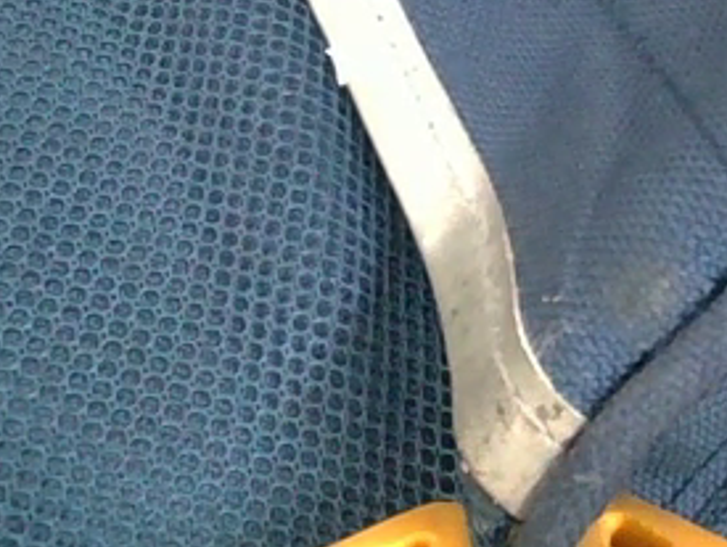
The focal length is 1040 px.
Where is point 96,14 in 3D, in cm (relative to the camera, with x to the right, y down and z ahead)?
(-3.0, -2.9, 11.9)

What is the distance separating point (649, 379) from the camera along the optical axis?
75mm

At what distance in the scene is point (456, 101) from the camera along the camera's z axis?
0.096 m

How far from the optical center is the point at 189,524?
4.11 inches

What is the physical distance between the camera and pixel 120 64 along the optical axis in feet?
0.381

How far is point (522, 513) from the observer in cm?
8.3

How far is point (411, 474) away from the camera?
0.105 meters

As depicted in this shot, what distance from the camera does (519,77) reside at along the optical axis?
0.094 meters

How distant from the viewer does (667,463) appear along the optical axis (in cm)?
9.5

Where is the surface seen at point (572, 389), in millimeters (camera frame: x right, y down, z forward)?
(16, 9, 77)

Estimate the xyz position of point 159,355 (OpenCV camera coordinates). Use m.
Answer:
(-0.020, 0.008, 0.106)

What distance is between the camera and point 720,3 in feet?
0.284
